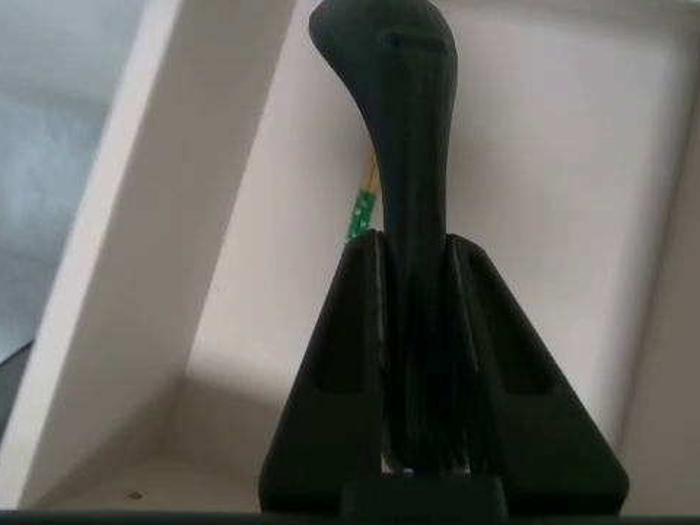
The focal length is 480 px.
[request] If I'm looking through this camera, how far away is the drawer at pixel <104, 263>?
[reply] 249 mm.
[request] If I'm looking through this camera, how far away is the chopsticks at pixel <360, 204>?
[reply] 364 mm.
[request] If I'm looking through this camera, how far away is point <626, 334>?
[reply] 336 mm.
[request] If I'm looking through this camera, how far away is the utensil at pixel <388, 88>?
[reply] 126 mm.
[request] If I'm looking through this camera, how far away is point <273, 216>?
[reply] 378 mm.
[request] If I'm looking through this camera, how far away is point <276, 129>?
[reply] 383 mm.
